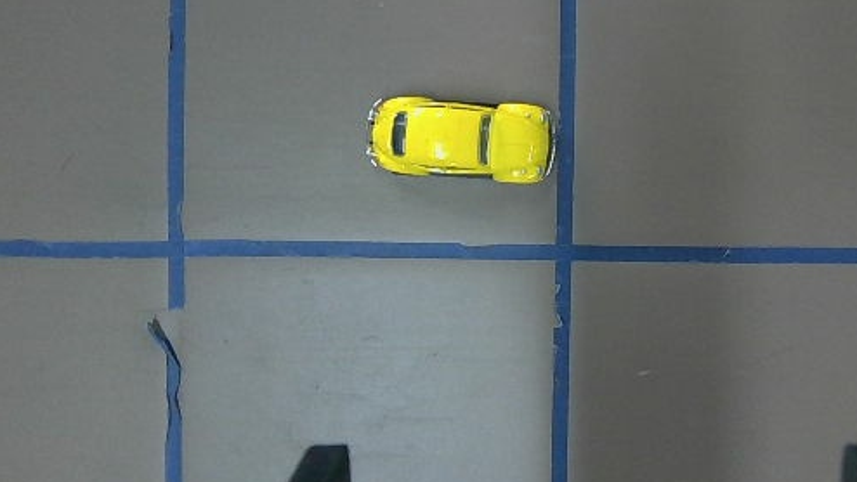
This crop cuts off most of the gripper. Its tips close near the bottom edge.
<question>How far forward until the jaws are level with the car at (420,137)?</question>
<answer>0.315 meters</answer>
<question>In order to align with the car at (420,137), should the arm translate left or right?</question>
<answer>left</answer>
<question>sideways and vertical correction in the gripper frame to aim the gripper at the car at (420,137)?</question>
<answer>0.075 meters to the left and 0.047 meters up</answer>
